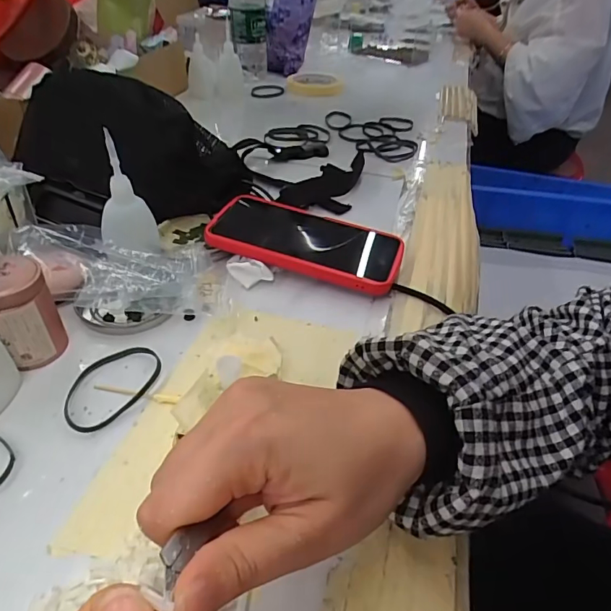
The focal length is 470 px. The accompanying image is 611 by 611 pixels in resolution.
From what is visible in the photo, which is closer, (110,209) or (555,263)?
(110,209)

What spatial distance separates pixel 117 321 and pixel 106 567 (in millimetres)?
187

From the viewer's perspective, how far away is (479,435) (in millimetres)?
200

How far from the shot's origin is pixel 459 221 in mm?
484

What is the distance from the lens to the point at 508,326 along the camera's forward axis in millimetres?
295

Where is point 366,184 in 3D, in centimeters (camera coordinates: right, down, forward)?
(7.2, -14.2, 55.2)

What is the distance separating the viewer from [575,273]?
72.2 cm

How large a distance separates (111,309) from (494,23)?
53.86 inches

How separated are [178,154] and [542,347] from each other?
0.355 metres

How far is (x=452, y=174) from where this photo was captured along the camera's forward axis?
1.908 feet

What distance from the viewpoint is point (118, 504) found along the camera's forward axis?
251 mm

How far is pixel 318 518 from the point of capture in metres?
0.169

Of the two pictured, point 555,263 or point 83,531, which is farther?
point 555,263

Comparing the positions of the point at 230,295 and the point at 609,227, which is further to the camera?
the point at 609,227

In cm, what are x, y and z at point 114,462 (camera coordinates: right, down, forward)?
(-11.0, 9.0, 27.0)

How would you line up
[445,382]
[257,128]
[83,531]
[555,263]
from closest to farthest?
[445,382] → [83,531] → [555,263] → [257,128]

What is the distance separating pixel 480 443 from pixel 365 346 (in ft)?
0.239

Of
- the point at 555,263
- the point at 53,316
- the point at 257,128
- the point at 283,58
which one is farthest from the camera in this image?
the point at 283,58

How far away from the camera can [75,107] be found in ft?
1.414

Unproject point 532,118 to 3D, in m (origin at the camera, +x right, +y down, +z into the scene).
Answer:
(0.542, -0.447, 1.121)

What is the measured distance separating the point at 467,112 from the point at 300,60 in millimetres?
404

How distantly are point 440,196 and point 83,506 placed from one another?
1.480 feet

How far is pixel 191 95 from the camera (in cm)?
79.4
